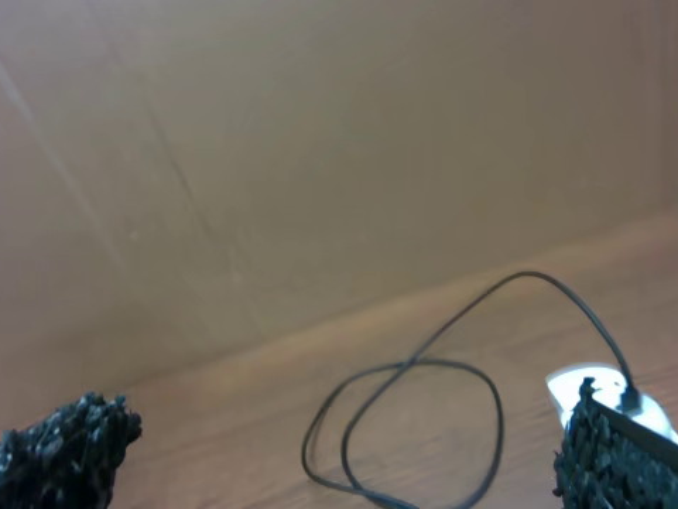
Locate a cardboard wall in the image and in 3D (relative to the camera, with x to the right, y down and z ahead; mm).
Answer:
(325, 157), at (-17, -124, 589)

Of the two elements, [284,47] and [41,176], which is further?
[41,176]

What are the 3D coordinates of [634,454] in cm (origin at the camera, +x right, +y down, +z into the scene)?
(4.8, 3.2, 7.2)

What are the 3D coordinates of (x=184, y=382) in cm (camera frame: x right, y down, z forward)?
(-22.9, 18.9, 68.2)

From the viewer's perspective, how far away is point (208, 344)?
705mm

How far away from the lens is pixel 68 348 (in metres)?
0.699

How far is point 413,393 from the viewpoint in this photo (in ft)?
1.655

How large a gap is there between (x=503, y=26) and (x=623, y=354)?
383mm

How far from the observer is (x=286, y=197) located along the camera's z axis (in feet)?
2.005

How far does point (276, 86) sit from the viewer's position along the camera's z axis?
54.9cm

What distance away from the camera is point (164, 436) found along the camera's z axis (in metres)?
0.594

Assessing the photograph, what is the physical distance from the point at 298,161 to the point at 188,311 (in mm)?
280

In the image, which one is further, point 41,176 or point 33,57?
point 41,176

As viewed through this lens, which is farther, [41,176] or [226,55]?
[41,176]

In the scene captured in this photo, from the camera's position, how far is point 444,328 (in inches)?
22.78

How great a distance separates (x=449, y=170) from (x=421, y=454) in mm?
350

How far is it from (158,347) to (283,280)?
22.4cm

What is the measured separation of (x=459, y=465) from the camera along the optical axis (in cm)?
41.1
